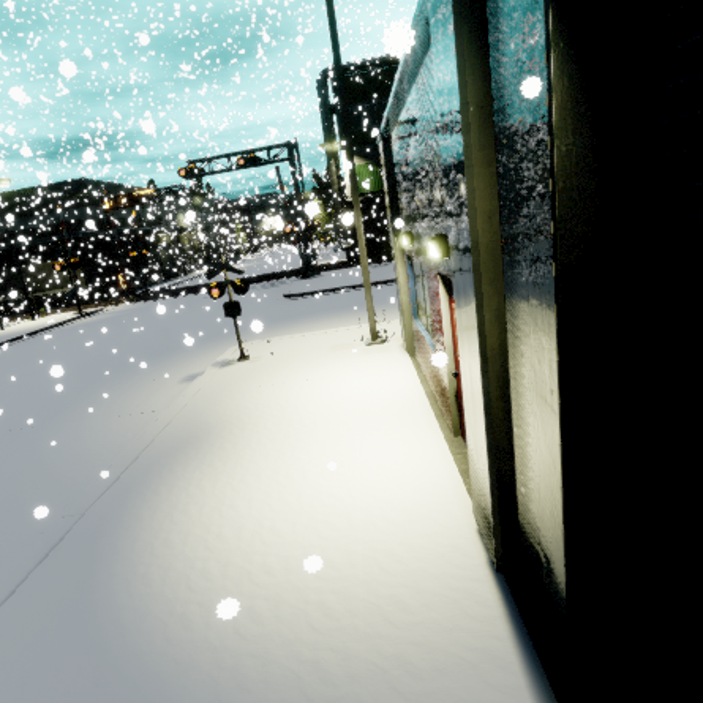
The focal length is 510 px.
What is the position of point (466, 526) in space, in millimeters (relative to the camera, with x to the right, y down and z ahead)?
(1183, 1828, 5287)

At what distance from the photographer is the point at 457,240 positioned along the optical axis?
14.4 feet

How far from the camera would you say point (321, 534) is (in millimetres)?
5462

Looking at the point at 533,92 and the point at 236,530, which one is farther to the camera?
the point at 236,530

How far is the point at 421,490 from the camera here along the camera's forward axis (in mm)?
6097

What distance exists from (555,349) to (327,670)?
2864 mm

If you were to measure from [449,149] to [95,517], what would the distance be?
610cm

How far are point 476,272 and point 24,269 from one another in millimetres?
48392

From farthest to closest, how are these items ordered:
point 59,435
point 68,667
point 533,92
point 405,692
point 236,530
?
point 59,435 → point 236,530 → point 68,667 → point 405,692 → point 533,92

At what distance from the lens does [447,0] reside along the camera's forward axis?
3.62m

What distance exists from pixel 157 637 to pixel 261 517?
6.17ft

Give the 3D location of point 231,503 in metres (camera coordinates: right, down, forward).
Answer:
(-1.56, 1.97, 6.39)

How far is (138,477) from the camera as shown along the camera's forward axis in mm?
7466

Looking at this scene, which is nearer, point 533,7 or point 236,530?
point 533,7

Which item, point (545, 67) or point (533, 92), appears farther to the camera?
point (545, 67)

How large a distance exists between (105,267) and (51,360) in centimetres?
2978

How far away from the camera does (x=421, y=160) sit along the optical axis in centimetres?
729

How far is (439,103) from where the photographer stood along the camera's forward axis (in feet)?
14.3

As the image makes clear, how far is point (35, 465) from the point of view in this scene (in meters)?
9.22

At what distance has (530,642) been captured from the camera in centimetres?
380

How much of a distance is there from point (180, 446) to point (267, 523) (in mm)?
3356

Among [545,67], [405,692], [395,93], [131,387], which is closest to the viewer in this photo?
[545,67]

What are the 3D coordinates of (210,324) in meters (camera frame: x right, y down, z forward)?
(-6.57, -1.21, 23.11)
